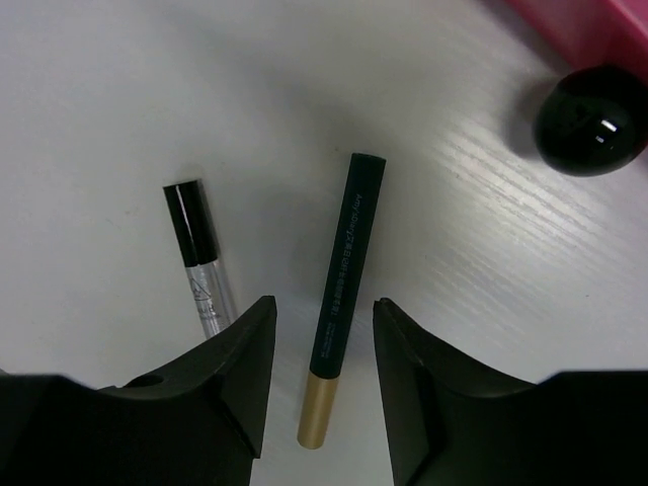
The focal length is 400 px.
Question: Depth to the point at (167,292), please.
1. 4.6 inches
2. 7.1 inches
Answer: 2. 7.1 inches

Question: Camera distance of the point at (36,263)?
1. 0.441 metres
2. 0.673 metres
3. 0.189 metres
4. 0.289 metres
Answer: 3. 0.189 metres

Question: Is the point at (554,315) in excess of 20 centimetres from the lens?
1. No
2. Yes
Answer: 1. No

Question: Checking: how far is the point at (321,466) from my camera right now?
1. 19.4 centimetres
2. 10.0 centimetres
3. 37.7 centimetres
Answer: 1. 19.4 centimetres

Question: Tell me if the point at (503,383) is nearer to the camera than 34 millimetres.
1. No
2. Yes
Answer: 1. No

